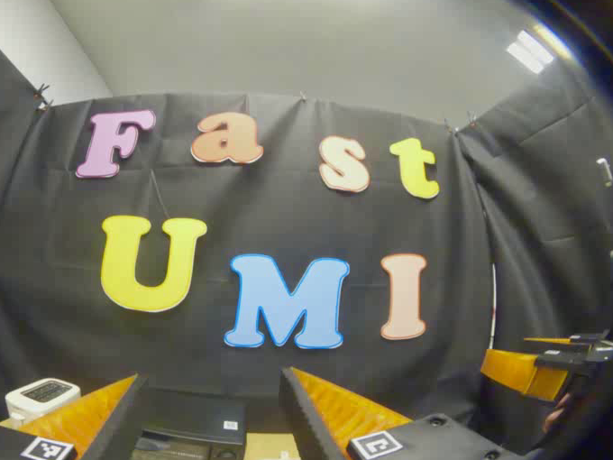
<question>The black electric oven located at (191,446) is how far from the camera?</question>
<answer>Close to 40.3 centimeters.</answer>
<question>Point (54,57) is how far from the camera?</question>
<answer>Close to 118.6 centimeters.</answer>
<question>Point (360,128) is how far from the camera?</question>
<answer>Close to 118.9 centimeters.</answer>
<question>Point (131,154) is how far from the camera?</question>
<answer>Close to 89.9 centimeters.</answer>
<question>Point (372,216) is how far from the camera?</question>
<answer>Close to 105.4 centimeters.</answer>
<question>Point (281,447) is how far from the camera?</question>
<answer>Close to 63.6 centimeters.</answer>
